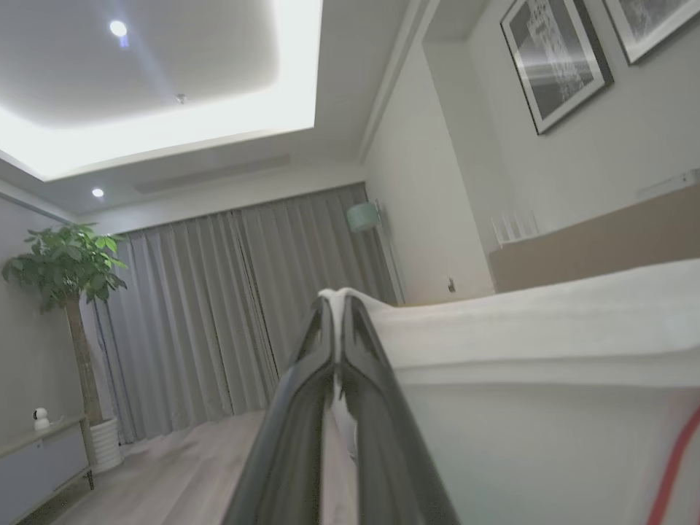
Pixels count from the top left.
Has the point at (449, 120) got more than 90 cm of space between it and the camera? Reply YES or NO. YES
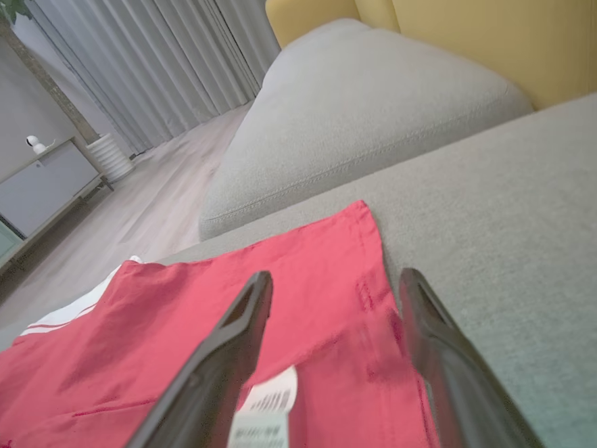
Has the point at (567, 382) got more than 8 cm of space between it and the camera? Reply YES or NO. YES
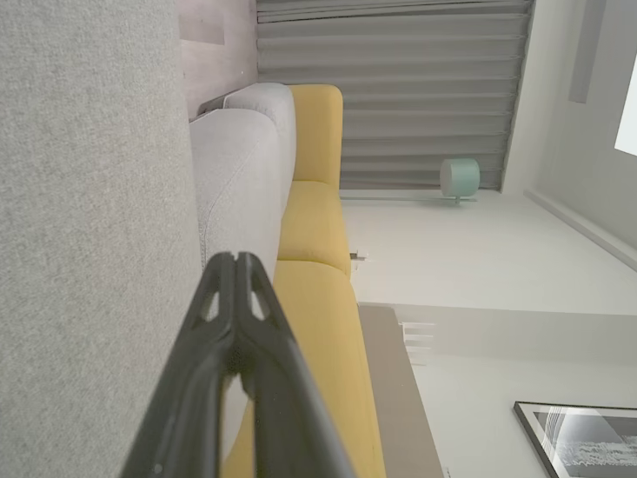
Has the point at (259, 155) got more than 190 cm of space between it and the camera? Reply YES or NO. NO
